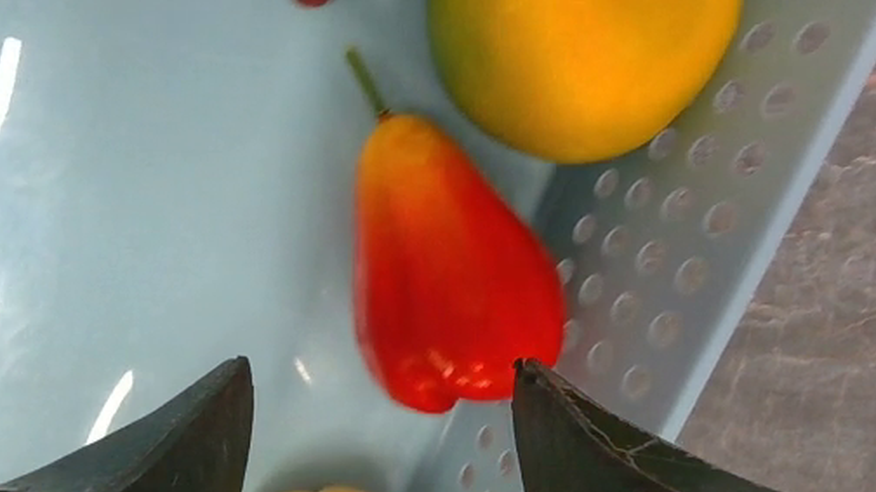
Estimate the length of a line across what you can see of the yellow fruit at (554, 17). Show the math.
Real size ≈ 7.2 cm
Endpoints: (430, 17), (737, 17)
Size in pixels = 737 − 430 = 307 px
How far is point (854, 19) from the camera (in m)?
0.142
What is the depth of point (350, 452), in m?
0.235
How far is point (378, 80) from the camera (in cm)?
19.9
